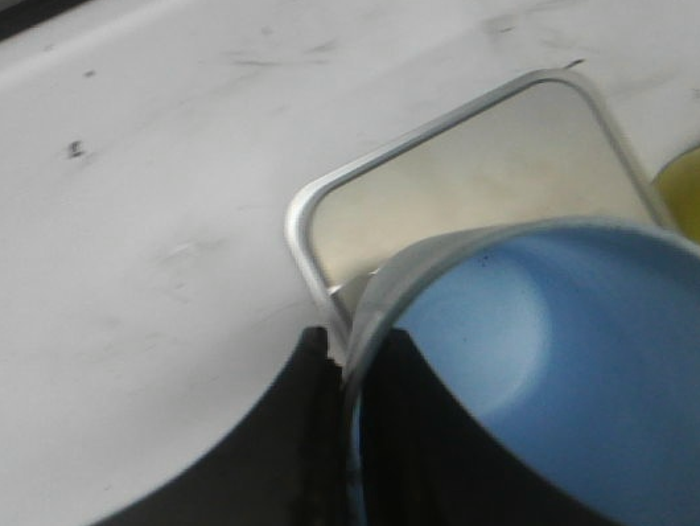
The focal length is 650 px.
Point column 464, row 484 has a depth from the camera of 2.8 inches.
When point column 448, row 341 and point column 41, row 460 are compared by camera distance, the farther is point column 41, row 460.
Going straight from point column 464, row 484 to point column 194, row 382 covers 9.2 inches.
